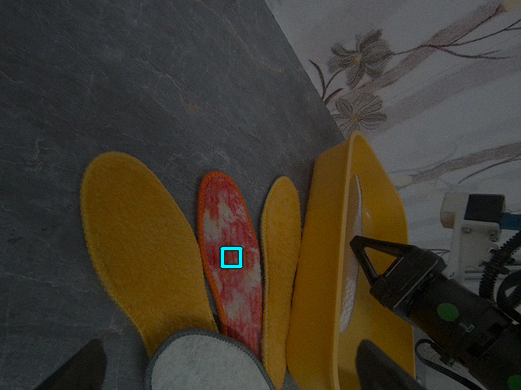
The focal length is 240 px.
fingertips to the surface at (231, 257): 0.146 m.
